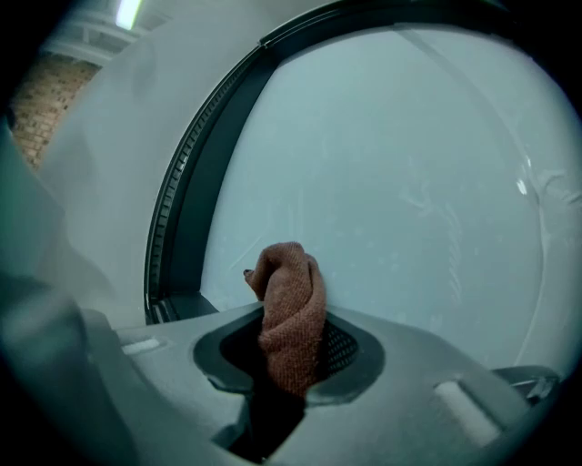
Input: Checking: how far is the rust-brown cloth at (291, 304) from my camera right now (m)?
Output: It's about 0.08 m away.
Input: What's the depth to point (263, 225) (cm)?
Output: It's about 15 cm away.
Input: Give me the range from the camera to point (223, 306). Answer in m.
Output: Point (223, 306) sits about 0.16 m away.
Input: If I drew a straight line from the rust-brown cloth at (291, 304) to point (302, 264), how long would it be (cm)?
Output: It's about 3 cm.
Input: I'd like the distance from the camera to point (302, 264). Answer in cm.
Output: About 9 cm.
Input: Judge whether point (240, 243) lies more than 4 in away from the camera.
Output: Yes
